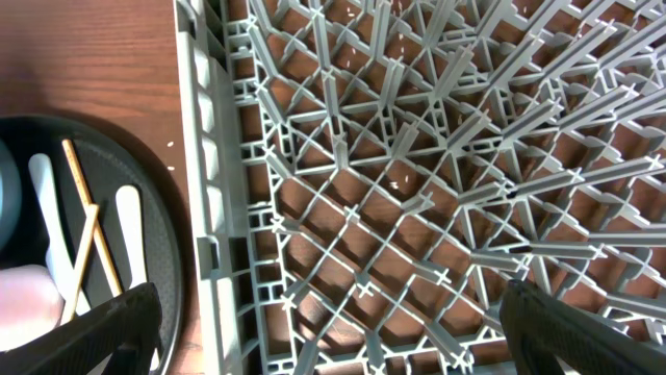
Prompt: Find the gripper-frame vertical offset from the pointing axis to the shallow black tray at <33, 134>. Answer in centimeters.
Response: Down by 2.5 centimeters.

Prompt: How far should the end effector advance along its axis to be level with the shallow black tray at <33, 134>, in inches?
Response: About 10.5 inches.

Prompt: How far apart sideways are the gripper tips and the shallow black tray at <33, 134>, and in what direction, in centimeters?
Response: Left by 31.1 centimeters.

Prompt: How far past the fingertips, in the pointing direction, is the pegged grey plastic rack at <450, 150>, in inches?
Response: About 9.2 inches.

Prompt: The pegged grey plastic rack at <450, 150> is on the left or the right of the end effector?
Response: Right.

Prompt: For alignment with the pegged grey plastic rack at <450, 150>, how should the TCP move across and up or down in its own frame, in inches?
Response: Right by 4.4 inches; down by 1.2 inches.

